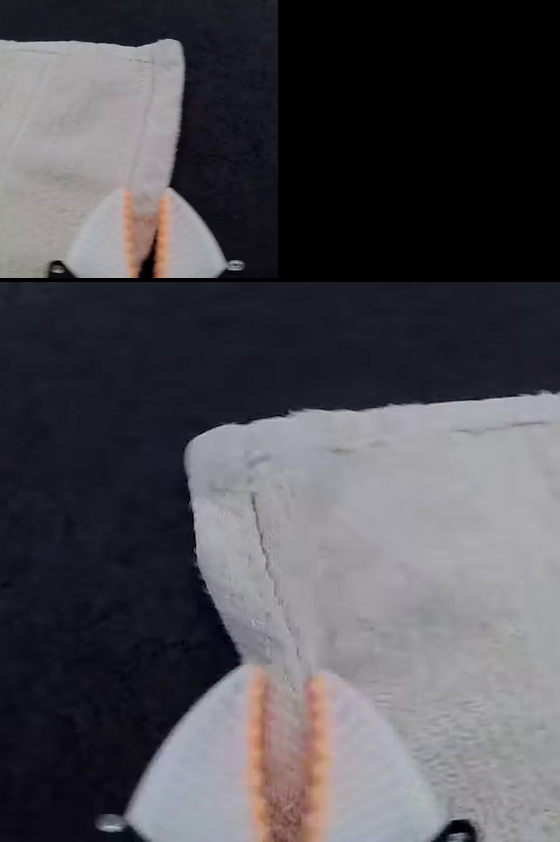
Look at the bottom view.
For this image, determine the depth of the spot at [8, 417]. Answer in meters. It's 0.147 m away.
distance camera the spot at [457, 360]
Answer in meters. Somewhere near 0.153 m.
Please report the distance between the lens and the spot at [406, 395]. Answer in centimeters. Roughly 14.6 cm from the viewpoint.
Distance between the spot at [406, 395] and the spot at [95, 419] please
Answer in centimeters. It's about 7.5 cm.
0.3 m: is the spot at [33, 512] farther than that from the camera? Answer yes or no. no
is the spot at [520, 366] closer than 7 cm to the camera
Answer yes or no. no
